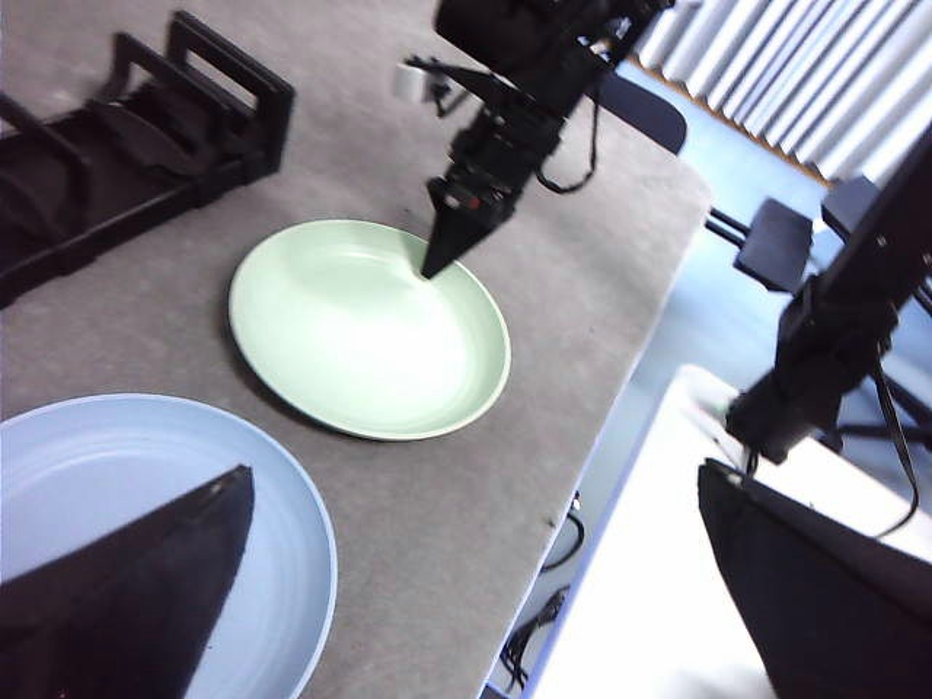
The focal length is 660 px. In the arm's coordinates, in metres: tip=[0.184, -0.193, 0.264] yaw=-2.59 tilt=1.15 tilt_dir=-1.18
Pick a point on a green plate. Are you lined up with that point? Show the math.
Green plate: at (386, 353)
Going straight down, the gripper lands: below the picture
Error right in the picture ≈ 0.016 m
Error up in the picture ≈ 0.261 m
Picture right, in the arm's axes = (cos(yaw), sin(yaw)) = (cos(-2.59), sin(-2.59)) = (-0.852, -0.524)
Picture up, in the arm's axes = (-sin(yaw), cos(yaw)) = (0.524, -0.852)
Move = error right · picture right + error up · picture up = 0.016 · (-0.852, -0.524) + 0.261 · (0.524, -0.852) = (0.123, -0.231) m
Goal = tip + move = (0.184, -0.193) + (0.123, -0.231) = (0.307, -0.424) m
Distance to move = √(0.123² + (-0.231)²) = 0.262 m
Lined up (within 0.02 m)? 0.262 ≥ 0.02, so no
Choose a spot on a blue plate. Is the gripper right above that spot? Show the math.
Blue plate: at (92, 462)
Going straight down, the gripper lands: below the picture
Error right in the picture ≈ -0.133 m
Error up in the picture ≈ 0.131 m
Picture right, in the arm's axes = (cos(yaw), sin(yaw)) = (cos(-2.59), sin(-2.59)) = (-0.852, -0.524)
Picture up, in the arm's axes = (-sin(yaw), cos(yaw)) = (0.524, -0.852)
Move = error right · picture right + error up · picture up = -0.133 · (-0.852, -0.524) + 0.131 · (0.524, -0.852) = (0.182, -0.042) m
Goal = tip + move = (0.184, -0.193) + (0.182, -0.042) = (0.366, -0.235) m
Distance to move = √(0.182² + (-0.042)²) = 0.187 m
Lined up (within 0.02 m)? 0.187 ≥ 0.02, so no
